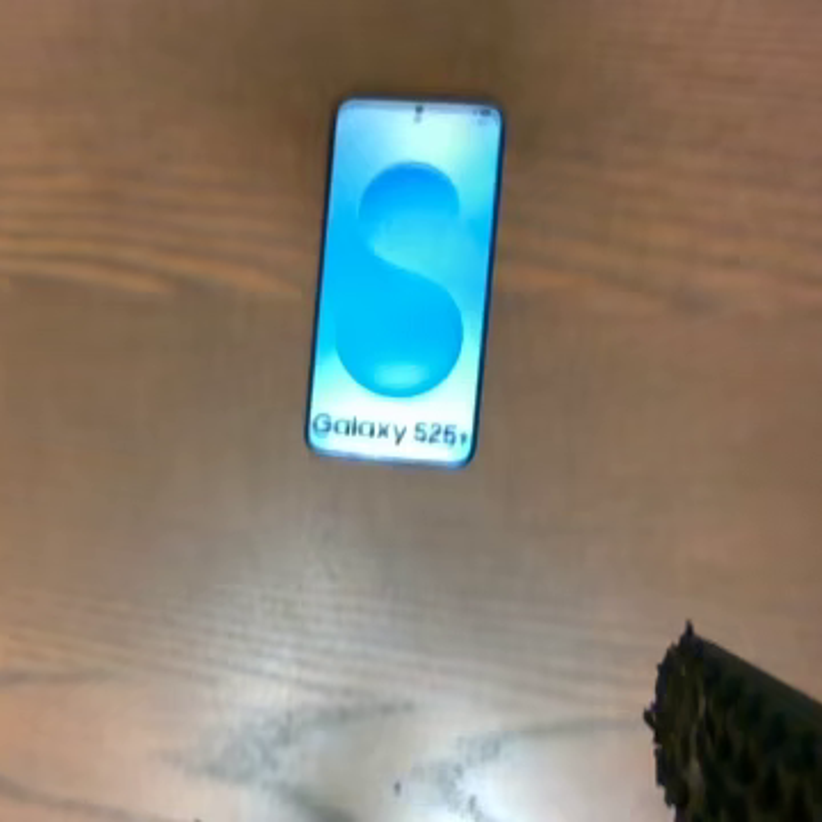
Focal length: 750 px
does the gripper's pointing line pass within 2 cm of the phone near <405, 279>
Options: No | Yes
No
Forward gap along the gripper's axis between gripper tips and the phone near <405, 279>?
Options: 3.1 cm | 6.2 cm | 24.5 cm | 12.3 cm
24.5 cm
